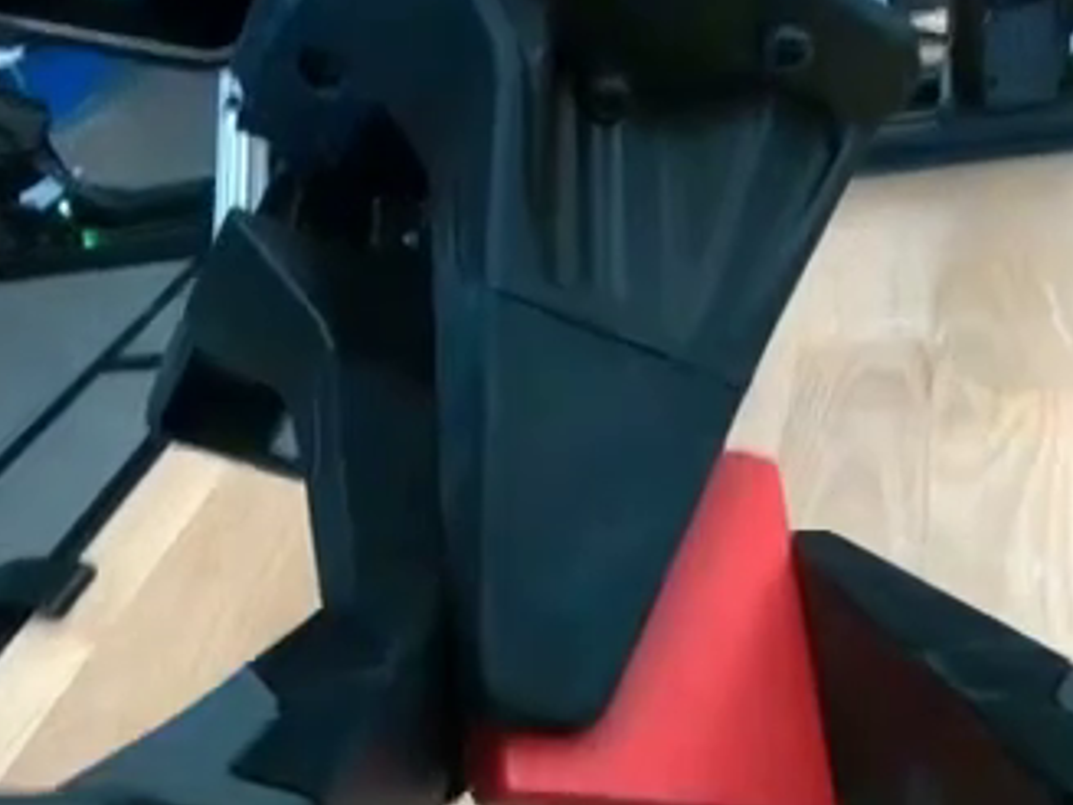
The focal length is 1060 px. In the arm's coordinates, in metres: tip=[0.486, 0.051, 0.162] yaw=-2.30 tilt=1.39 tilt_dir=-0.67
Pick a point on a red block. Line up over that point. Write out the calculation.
Red block: pixel (701, 757)
Where the gripper would land: (623, 570)
Error right in the picture ≈ 0.004 m
Error up in the picture ≈ -0.023 m
Picture right, in the arm's axes = (cos(yaw), sin(yaw)) = (cos(-2.30), sin(-2.30)) = (-0.666, -0.746)
Picture up, in the arm's axes = (-sin(yaw), cos(yaw)) = (0.746, -0.666)
Move = error right * picture right + error up * picture up = 0.004 * (-0.666, -0.746) + (-0.023) * (0.746, -0.666) = (-0.020, 0.012) m
Target = tip + move = (0.486, 0.051) + (-0.020, 0.012) = (0.466, 0.063) m
Length of the move = sqrt((-0.020)^2 + 0.012^2) = 0.023 m
Lined up already (within 0.02 m)? 0.023 >= 0.02, so no
